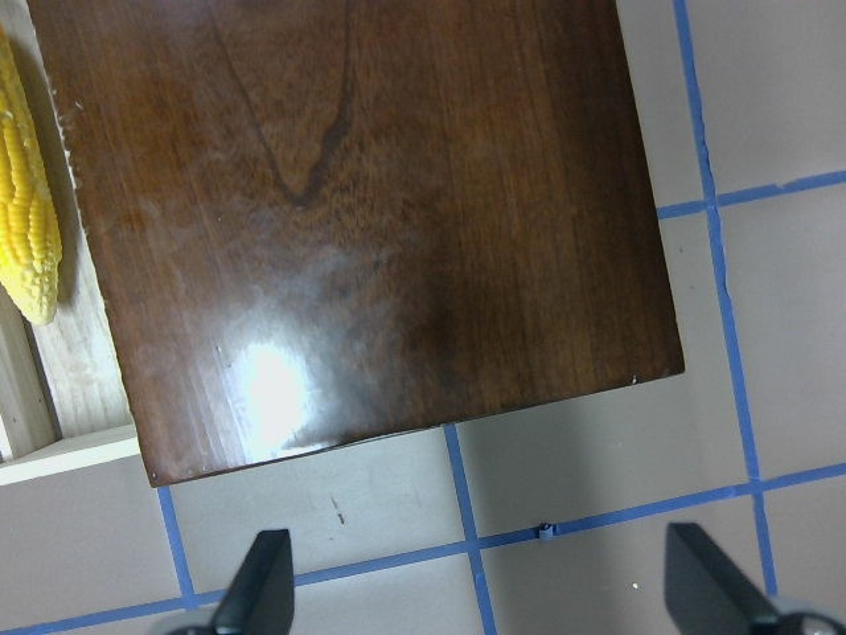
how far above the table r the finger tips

The drop is 12.6 centimeters.

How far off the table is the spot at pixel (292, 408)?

Its height is 0.0 centimeters.

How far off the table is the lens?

It's 28.2 centimeters up.

